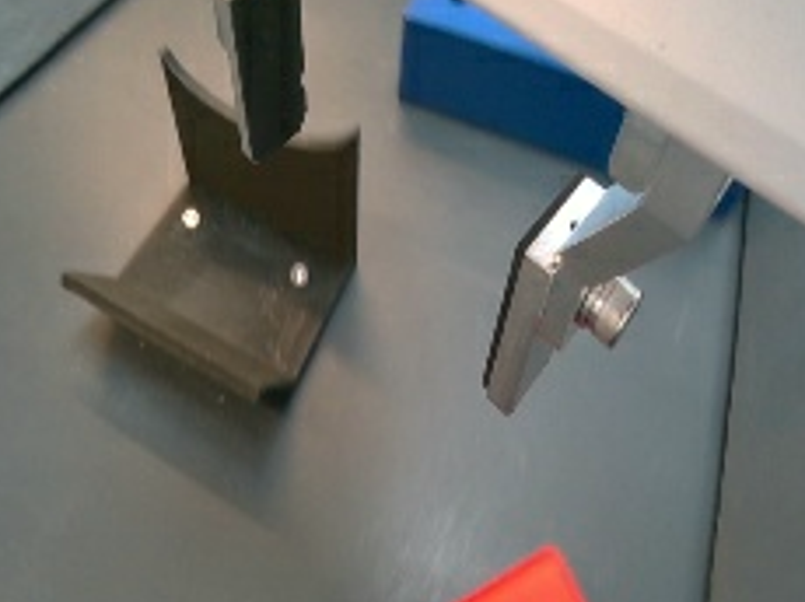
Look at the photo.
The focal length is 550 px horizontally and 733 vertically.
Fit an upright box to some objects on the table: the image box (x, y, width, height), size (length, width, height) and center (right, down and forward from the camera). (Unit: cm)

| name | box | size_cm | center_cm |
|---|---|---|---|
| black bracket | [63, 52, 297, 347] | [11.9, 10.4, 6.0] | [-9.9, -1.3, 28.6] |

